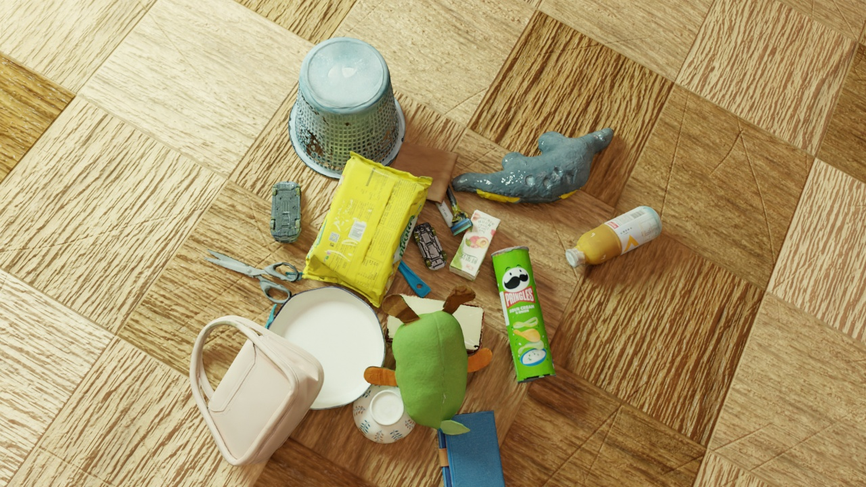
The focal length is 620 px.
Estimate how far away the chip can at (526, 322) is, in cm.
110.9
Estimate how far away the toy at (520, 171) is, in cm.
119.3
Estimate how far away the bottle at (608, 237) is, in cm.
116.9
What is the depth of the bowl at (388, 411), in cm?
104.2
